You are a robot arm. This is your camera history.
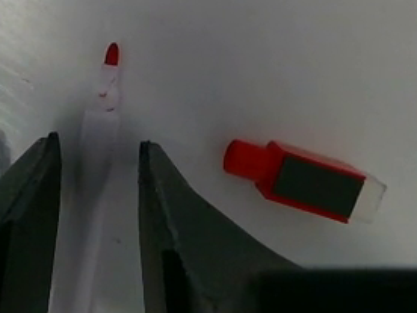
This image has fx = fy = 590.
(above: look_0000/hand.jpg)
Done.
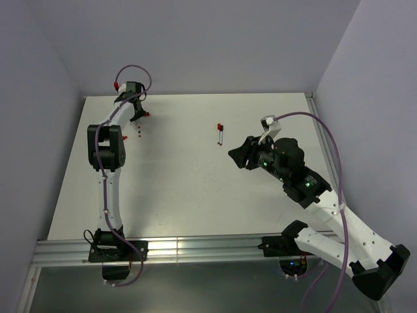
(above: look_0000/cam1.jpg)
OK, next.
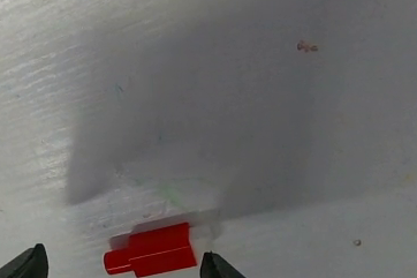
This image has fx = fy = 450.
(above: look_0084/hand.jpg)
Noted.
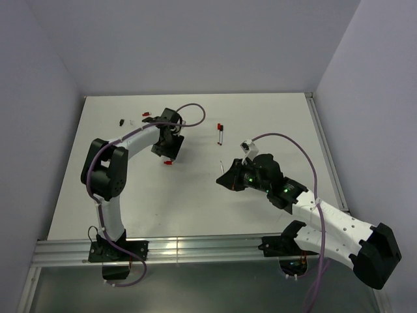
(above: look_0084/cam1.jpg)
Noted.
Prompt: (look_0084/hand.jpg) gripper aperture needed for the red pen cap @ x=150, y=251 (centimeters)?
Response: 1.7 cm

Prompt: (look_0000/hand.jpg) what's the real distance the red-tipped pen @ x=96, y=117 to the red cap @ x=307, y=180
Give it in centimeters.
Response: 5.5 cm

